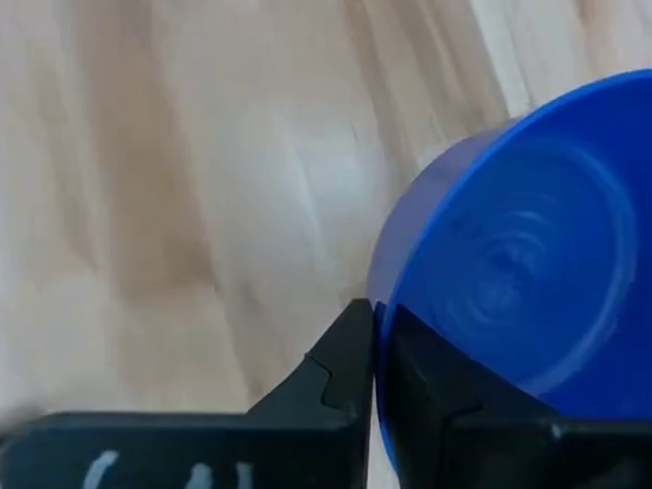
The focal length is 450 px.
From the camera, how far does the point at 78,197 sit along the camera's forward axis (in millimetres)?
164

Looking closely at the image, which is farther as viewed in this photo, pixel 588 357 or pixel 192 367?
pixel 192 367

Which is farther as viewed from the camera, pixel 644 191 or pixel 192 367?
pixel 192 367

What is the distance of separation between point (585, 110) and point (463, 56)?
0.215 ft

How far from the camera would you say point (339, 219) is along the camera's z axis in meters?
0.161

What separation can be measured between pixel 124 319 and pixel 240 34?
11.2 cm

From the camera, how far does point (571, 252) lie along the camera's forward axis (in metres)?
0.131

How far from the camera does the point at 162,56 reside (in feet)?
0.552

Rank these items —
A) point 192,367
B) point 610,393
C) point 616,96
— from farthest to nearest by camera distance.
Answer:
point 192,367
point 610,393
point 616,96

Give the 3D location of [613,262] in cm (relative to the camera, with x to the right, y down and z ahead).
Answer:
(8.7, 0.5, 13.3)

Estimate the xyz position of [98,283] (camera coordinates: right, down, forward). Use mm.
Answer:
(-80, 14, 160)

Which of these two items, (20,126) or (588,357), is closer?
(588,357)

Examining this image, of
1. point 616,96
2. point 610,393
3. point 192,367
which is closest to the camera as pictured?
point 616,96

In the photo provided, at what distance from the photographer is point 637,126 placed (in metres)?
0.113

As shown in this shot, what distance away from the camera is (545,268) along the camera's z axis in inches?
5.13

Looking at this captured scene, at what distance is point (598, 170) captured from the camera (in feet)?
0.411

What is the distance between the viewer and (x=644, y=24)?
0.165m

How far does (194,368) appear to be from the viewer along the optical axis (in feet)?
0.515

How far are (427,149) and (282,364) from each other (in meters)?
0.092

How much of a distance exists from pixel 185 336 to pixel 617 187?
14.5 centimetres

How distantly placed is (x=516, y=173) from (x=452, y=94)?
0.057 metres

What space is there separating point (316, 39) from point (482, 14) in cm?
6.3

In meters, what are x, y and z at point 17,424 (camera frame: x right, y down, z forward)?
(-0.105, 0.062, 0.156)
